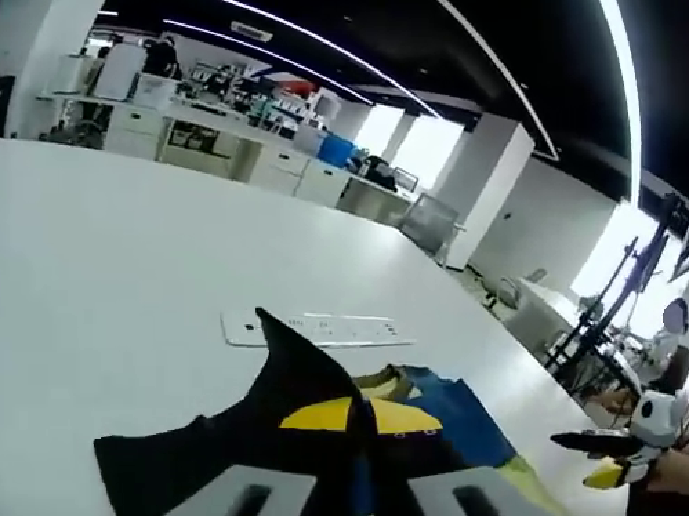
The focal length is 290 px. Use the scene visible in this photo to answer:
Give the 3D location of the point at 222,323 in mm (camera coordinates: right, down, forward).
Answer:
(-136, 71, 299)

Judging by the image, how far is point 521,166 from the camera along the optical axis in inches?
148.31

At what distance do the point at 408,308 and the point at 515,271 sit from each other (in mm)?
4491

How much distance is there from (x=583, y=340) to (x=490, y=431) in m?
0.724

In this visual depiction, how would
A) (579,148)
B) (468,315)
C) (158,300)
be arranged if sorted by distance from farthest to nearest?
1. (579,148)
2. (468,315)
3. (158,300)

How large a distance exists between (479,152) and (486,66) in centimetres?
140.8

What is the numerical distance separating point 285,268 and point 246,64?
6153mm

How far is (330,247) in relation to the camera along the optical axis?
0.649 metres

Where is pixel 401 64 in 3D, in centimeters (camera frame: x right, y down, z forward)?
(84.3, -307.4, 379.4)

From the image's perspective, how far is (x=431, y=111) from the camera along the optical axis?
5007mm

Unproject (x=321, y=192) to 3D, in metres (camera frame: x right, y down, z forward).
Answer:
(-0.191, -0.530, 2.313)

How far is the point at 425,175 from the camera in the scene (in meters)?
5.131

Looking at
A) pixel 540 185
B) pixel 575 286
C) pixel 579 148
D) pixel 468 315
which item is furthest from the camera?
pixel 540 185

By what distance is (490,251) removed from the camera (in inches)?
178.69

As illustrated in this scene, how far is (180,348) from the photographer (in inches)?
9.46

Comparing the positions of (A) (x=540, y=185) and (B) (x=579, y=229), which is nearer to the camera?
(B) (x=579, y=229)

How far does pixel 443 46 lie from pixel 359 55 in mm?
1614

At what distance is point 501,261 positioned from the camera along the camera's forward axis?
4370mm

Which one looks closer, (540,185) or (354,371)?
(354,371)

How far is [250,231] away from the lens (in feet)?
1.764

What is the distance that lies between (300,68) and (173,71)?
2552 mm

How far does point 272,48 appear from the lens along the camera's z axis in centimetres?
453.5
